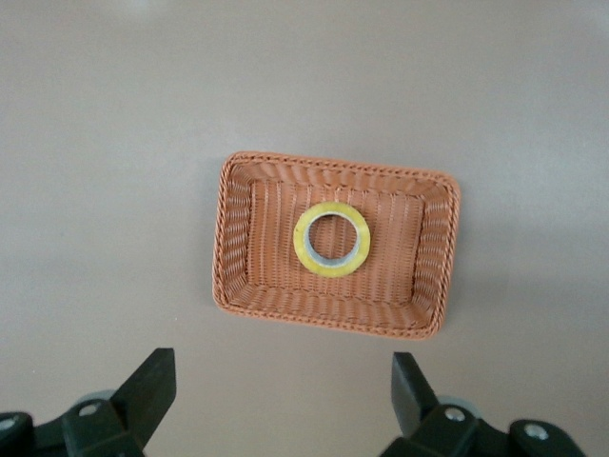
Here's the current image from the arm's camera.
The scene depth at the spot at pixel (481, 325) is 23 inches.
Measured from the camera, the spot at pixel (130, 229) is 24 inches away.
The camera sees the spot at pixel (564, 218) at a depth of 22 inches.
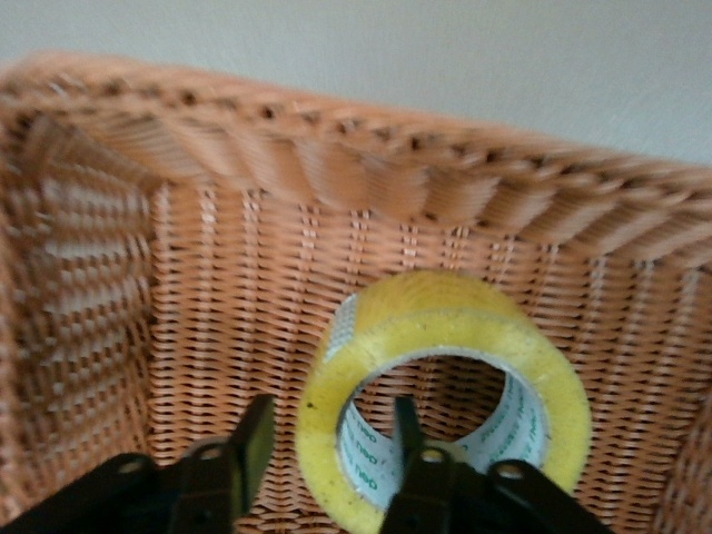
The scene depth at the spot at pixel (169, 265) is 8 inches.
Measured from the camera, the spot at pixel (552, 132) is 7 inches away.
The camera sees the spot at pixel (245, 172) at a depth of 7 inches.
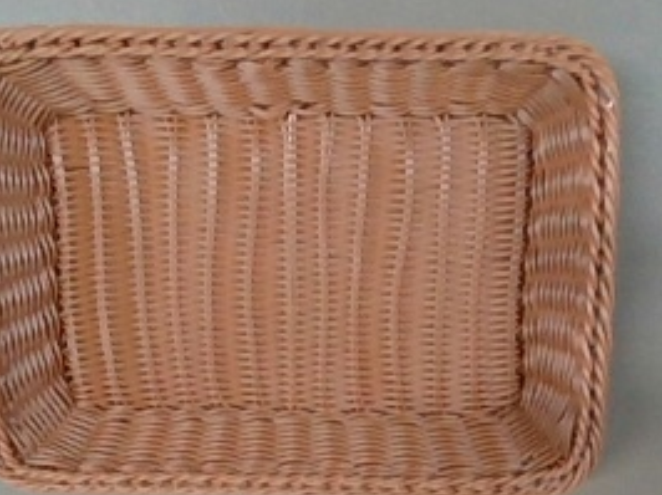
The scene depth at the spot at pixel (80, 202) is 22 inches.
Measured from the camera, the spot at pixel (424, 247) is 22 inches away.
The camera sees the spot at pixel (603, 304) at a depth of 20 inches.
